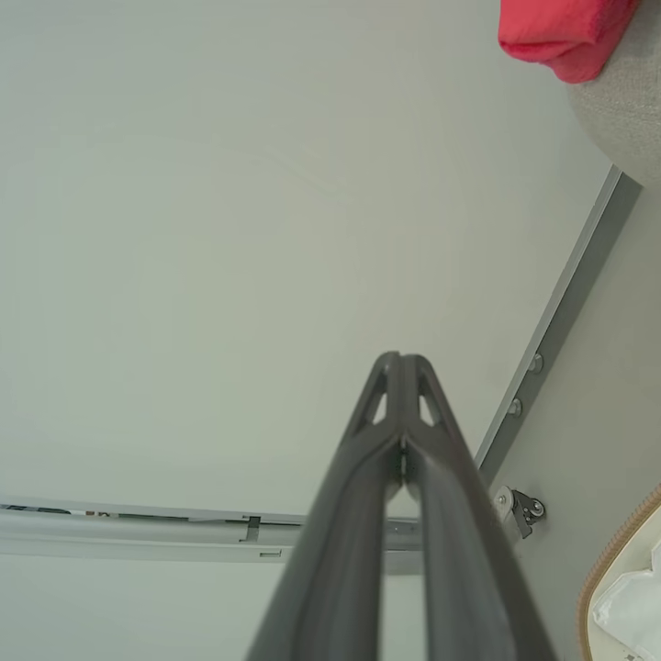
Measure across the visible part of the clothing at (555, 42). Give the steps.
Actual size: about 7.1 cm
Opposite edges: (499, 42), (618, 42)
Apparent size = 618 - 499 = 119 px
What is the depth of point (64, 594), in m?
0.653
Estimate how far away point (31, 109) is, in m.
0.507
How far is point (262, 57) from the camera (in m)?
0.523
